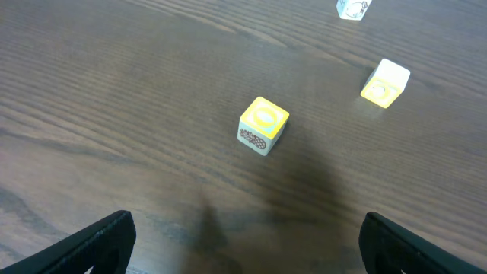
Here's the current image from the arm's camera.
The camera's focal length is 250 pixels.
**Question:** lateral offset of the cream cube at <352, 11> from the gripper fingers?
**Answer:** 13.7 cm right.

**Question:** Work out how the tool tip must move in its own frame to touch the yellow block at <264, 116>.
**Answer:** 1.5 cm right; 0.2 cm up; 10.9 cm forward.

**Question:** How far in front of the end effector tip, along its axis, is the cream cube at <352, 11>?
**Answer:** 28.3 cm.

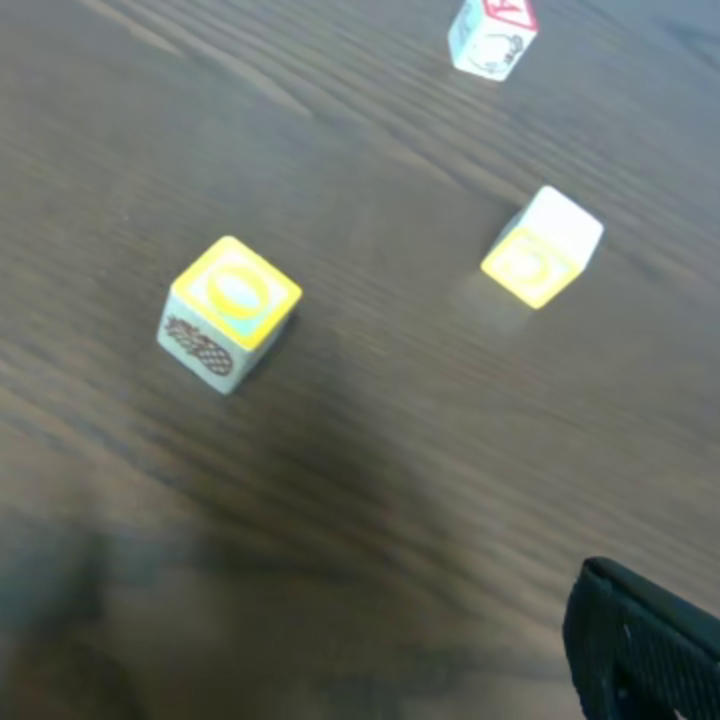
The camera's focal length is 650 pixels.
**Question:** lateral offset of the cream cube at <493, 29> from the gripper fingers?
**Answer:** 11.1 cm right.

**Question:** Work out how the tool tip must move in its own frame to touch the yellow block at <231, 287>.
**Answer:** 0.9 cm left; 0.8 cm up; 10.9 cm forward.

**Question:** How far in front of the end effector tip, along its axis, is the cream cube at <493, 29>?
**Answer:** 28.4 cm.

